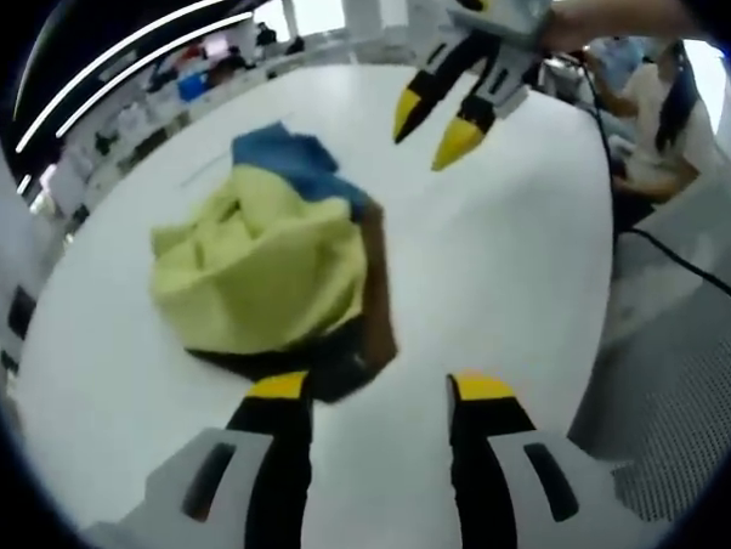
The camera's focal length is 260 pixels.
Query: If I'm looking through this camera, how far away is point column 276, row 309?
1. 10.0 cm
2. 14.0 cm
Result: 2.
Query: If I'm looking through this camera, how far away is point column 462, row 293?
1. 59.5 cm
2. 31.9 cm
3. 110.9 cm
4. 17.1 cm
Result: 4.
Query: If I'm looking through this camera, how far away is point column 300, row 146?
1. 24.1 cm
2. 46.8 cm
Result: 1.
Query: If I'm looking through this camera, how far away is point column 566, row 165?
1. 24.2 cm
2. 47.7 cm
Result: 1.
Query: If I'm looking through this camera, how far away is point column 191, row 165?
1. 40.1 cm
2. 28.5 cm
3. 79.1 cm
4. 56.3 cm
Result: 1.
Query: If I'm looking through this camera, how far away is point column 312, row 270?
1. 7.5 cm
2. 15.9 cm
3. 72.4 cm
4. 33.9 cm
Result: 2.
